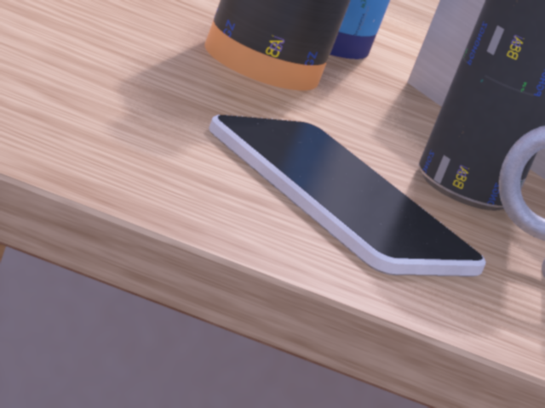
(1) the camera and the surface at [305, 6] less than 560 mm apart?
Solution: No.
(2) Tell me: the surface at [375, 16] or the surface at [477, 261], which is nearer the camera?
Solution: The surface at [477, 261].
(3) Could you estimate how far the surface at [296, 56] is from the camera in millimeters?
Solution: 1062 mm.
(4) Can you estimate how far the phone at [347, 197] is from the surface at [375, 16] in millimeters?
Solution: 265 mm.
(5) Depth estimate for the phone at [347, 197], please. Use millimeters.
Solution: 921 mm.
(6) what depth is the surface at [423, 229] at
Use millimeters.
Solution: 918 mm.
